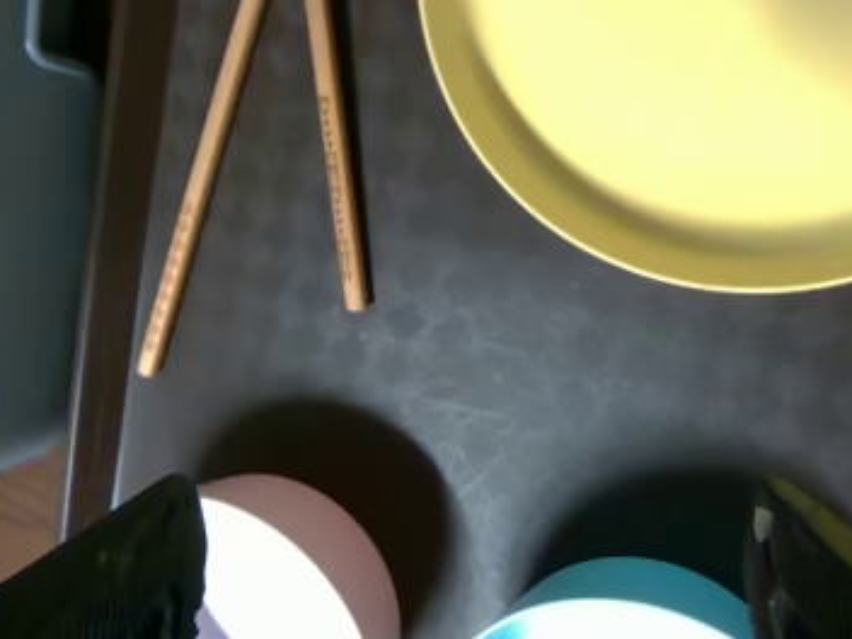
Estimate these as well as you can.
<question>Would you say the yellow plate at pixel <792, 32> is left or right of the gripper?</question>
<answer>Right.</answer>
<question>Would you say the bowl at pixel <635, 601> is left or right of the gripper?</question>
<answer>Right.</answer>
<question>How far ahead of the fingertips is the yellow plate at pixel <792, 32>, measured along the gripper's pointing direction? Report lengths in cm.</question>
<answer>15.3 cm or so.</answer>
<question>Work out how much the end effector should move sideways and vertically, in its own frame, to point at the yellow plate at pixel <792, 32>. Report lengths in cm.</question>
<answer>It's 9.0 cm to the right and 3.8 cm up.</answer>
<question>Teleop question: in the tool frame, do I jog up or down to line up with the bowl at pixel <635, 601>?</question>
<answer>In the end effector's frame, pointing straight at the bowl at pixel <635, 601> requires the gripper to move down.</answer>
